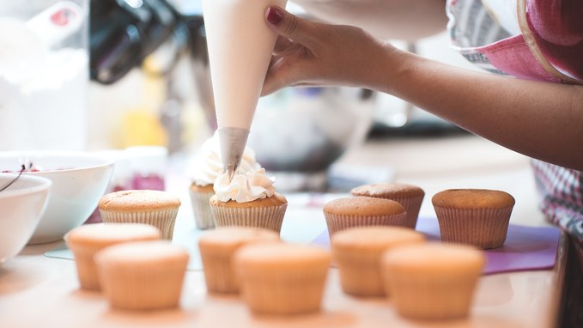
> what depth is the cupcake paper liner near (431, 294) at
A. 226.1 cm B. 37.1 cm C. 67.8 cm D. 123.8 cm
C
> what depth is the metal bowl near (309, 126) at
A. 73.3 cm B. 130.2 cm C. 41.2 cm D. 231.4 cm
B
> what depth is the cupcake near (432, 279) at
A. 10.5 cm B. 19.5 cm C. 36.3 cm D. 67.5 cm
D
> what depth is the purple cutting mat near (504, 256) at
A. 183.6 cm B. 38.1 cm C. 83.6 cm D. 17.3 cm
C
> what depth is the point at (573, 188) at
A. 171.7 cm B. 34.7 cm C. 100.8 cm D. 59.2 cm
C
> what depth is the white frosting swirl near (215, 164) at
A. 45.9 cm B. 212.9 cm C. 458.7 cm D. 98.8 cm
D
